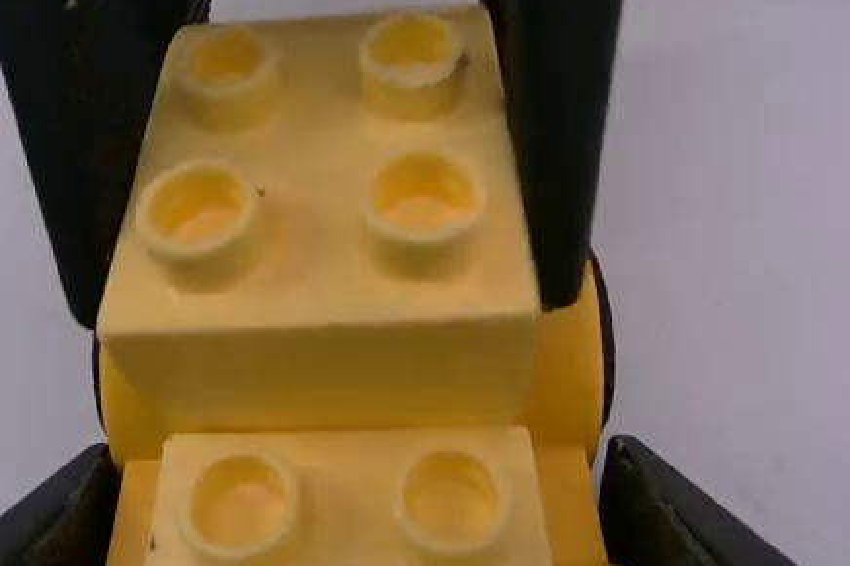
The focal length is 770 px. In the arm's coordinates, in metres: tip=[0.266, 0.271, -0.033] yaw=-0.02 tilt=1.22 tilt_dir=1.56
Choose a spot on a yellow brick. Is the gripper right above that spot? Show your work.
Yellow brick: at (322, 161)
Going straight down, the gripper lands at: (366, 486)
Offset right in the picture ≈ -0.002 m
Offset up in the picture ≈ 0.008 m
Picture right, in the arm's axes = (cos(yaw), sin(yaw)) = (cos(-0.02), sin(-0.02)) = (1.000, -0.020)
Picture up, in the arm's axes = (-sin(yaw), cos(yaw)) = (0.020, 1.000)
Move = offset right × picture right + offset up × picture up = -0.002 × (1.000, -0.020) + 0.008 × (0.020, 1.000) = (-0.002, 0.008) m
Target = tip + move = (0.266, 0.271) + (-0.002, 0.008) = (0.264, 0.279) m
Length of the move = √((-0.002)² + 0.008²) = 0.008 m
Lined up (within 0.02 m)? 0.008 < 0.02, so yes
